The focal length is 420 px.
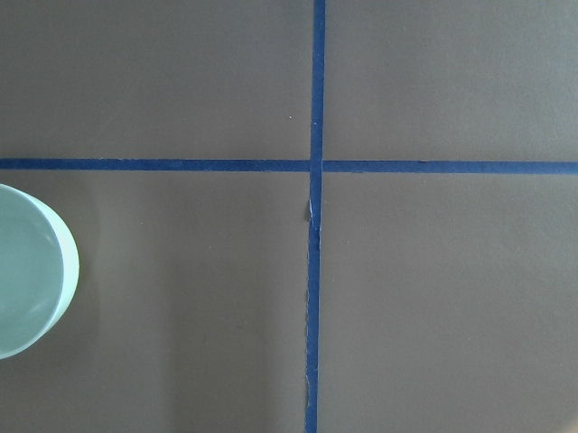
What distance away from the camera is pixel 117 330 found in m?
0.365

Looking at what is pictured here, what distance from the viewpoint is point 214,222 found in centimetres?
36.0

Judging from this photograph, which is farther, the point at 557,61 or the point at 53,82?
the point at 53,82

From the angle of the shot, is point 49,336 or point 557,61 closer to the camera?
point 557,61

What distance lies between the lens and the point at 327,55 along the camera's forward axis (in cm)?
35.6

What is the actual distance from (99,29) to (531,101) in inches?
14.79

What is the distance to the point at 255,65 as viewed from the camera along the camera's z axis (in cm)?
35.9

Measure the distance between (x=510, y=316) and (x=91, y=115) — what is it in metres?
0.397

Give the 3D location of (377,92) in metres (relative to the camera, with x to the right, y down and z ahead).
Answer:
(0.073, -0.104, 0.353)

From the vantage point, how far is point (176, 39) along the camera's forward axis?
364mm

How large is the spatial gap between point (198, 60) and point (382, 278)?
24.5cm

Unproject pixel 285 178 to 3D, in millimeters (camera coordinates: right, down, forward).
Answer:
(-4, -32, 357)

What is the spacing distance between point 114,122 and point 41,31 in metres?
0.107

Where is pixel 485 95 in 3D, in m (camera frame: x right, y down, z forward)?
(0.163, -0.100, 0.348)

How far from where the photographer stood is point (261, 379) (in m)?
0.356

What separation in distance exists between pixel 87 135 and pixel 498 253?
367 millimetres

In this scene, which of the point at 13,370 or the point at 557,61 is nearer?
the point at 557,61

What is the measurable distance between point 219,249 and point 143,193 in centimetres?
8.3

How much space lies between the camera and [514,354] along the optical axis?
1.130 ft

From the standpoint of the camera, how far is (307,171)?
1.167 ft

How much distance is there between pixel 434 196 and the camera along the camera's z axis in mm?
349
